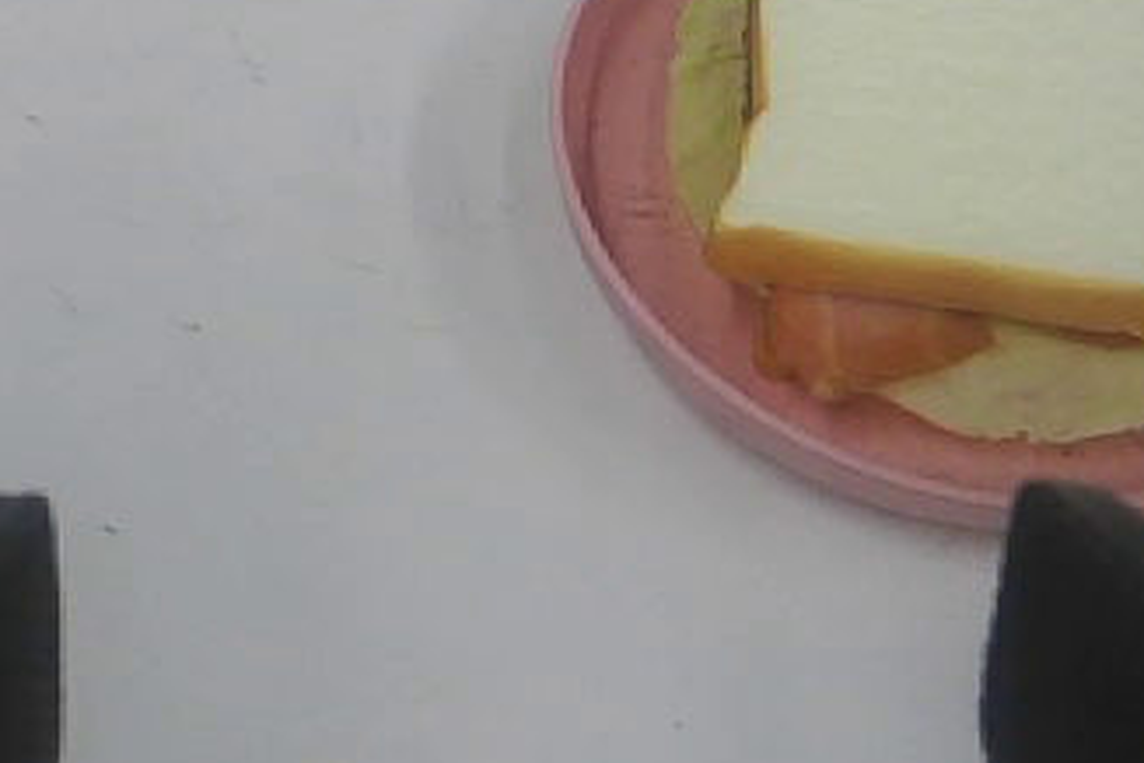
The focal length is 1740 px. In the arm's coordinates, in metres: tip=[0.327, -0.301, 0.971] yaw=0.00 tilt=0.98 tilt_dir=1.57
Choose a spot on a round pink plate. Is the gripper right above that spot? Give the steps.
Round pink plate: at (613, 208)
Spot straight below the gripper: below the image
Error right in the image ~ 0.030 m
Error up in the image ~ 0.199 m
Image right, in the arm's axes = (cos(yaw), sin(yaw)) = (cos(0.00), sin(0.00)) = (1.000, 0.000)
Image up, in the arm's axes = (-sin(yaw), cos(yaw)) = (0.000, 1.000)
Move = error right * image right + error up * image up = 0.030 * (1.000, 0.000) + 0.199 * (0.000, 1.000) = (0.030, 0.199) m
Goal = tip + move = (0.327, -0.301) + (0.030, 0.199) = (0.357, -0.102) m
Length of the move = sqrt(0.030**2 + 0.199**2) = 0.201 m
Lined up (within 0.02 m)? 0.201 >= 0.02, so no
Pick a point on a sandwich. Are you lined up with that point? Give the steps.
Sandwich: at (970, 103)
Spot straight below the gripper: below the image
Error right in the image ~ 0.108 m
Error up in the image ~ 0.196 m
Image right, in the arm's axes = (cos(yaw), sin(yaw)) = (cos(0.00), sin(0.00)) = (1.000, 0.000)
Image up, in the arm's axes = (-sin(yaw), cos(yaw)) = (0.000, 1.000)
Move = error right * image right + error up * image up = 0.108 * (1.000, 0.000) + 0.196 * (0.000, 1.000) = (0.108, 0.196) m
Goal = tip + move = (0.327, -0.301) + (0.108, 0.196) = (0.435, -0.105) m
Length of the move = sqrt(0.108**2 + 0.196**2) = 0.224 m
Lined up (within 0.02 m)? 0.224 >= 0.02, so no
